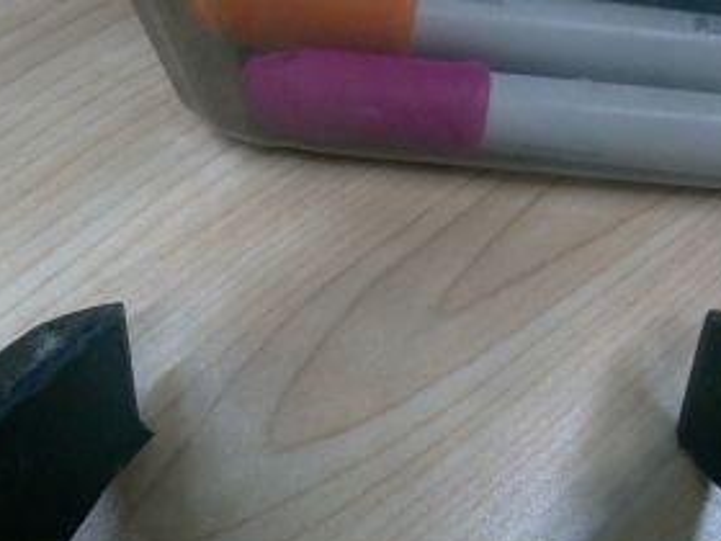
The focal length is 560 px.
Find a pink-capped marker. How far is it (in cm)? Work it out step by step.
Pixel: (325, 96)
Edge pixels: (568, 162), (577, 80)
Size in pixels = √((577 − 568)² + (162 − 80)²) = 82 px
Real size ≈ 1.5 cm
Depth = focal length × real size / size in pixels = 560 × 1.5 / 82 = 10.2 cm
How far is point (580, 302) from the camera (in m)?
0.109
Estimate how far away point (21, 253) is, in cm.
11.2
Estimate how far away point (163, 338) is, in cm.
10.5
